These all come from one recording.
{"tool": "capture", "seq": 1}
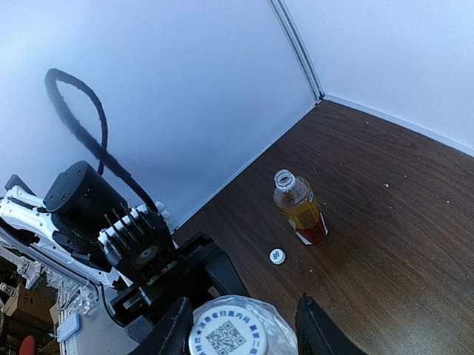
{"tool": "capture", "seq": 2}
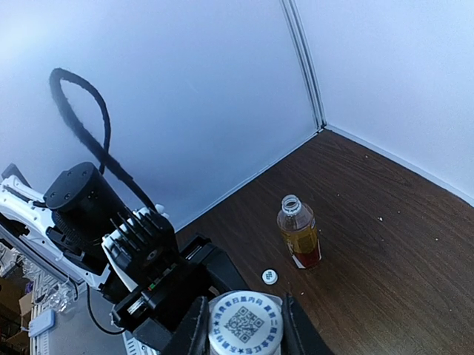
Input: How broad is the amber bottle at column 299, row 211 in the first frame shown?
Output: roughly 0.062 m
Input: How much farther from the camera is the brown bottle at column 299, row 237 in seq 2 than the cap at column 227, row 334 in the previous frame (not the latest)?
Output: 0.330 m
